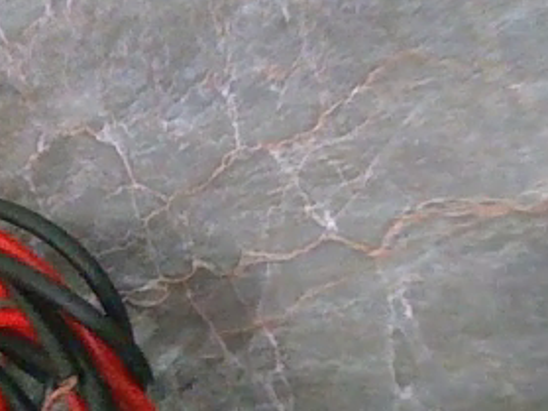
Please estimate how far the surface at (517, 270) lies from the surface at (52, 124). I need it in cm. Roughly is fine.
9
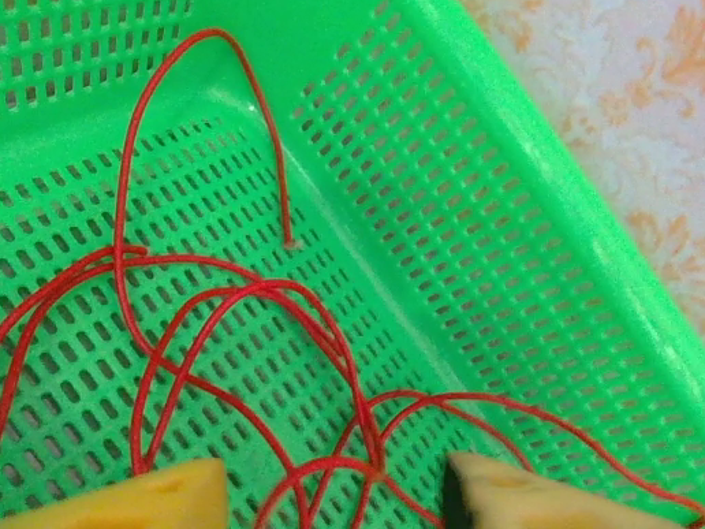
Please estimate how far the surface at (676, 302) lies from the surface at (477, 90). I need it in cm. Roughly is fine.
13
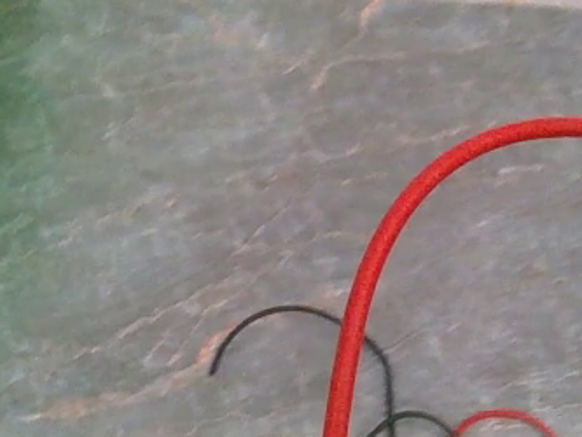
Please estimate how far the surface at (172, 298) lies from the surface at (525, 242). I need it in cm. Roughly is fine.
21
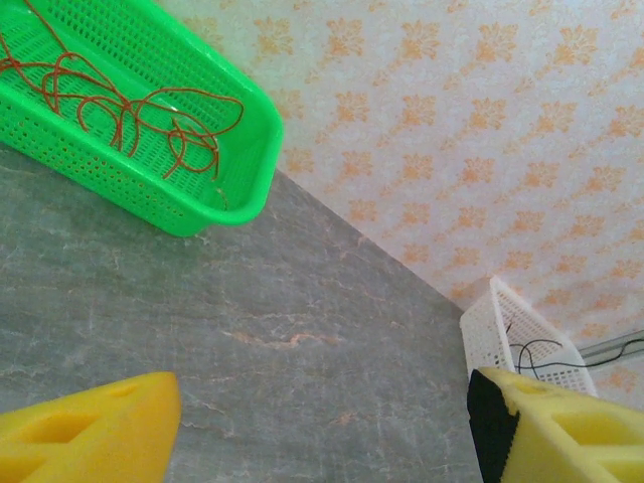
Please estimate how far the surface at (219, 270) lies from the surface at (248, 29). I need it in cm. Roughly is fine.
32
